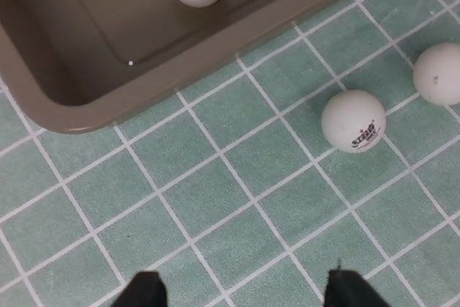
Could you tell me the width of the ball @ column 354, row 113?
It's about 3.9 cm across.

